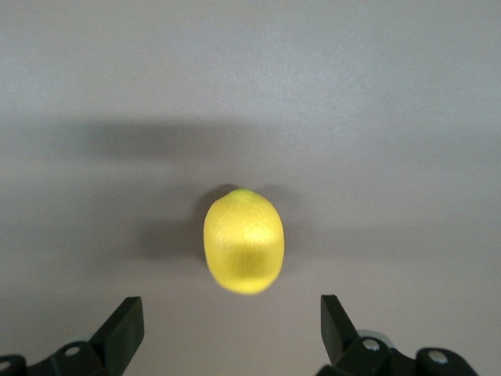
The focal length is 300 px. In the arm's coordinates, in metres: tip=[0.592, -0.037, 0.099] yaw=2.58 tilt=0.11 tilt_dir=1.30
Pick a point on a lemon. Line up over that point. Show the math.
Lemon: pixel (243, 241)
Spot straight below the gripper: (233, 267)
Error right in the image ≈ 0.006 m
Error up in the image ≈ 0.018 m
Image right, in the arm's axes = (cos(yaw), sin(yaw)) = (cos(2.58), sin(2.58)) = (-0.846, 0.533)
Image up, in the arm's axes = (-sin(yaw), cos(yaw)) = (-0.533, -0.846)
Move = error right × image right + error up × image up = 0.006 × (-0.846, 0.533) + 0.018 × (-0.533, -0.846) = (-0.015, -0.012) m
Goal = tip + move = (0.592, -0.037) + (-0.015, -0.012) = (0.577, -0.049) m
Distance to move = √((-0.015)² + (-0.012)²) = 0.019 m
Already lined up (within 0.02 m)? 0.019 < 0.02, so yes
